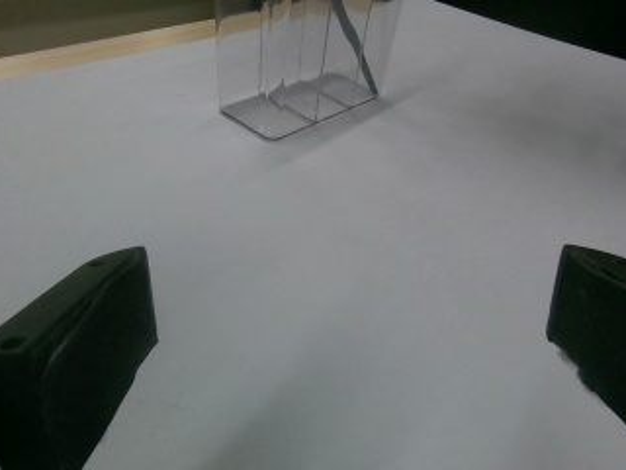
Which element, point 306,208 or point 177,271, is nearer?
point 177,271

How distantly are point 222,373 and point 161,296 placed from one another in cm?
4.6

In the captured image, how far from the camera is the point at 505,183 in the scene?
0.281 meters

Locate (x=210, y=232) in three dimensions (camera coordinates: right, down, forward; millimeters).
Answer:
(-52, -1, 215)

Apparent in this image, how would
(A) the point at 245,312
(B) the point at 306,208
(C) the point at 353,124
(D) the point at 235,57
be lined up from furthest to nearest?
(C) the point at 353,124, (D) the point at 235,57, (B) the point at 306,208, (A) the point at 245,312

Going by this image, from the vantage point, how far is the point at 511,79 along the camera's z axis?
42.1 cm

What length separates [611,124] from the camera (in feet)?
1.212

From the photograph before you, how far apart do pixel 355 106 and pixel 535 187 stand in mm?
143

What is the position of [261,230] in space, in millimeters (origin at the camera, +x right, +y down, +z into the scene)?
(-27, -3, 220)

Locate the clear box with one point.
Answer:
[310, 67]

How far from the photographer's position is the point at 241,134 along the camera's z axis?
0.286 metres

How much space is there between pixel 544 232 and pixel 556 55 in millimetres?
353

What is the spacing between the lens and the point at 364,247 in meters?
0.219

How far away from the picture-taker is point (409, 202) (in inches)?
9.91

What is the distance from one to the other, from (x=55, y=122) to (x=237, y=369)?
216 mm

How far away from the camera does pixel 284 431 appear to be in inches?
5.77

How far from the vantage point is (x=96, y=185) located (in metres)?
0.231

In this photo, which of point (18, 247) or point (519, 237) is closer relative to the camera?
point (18, 247)
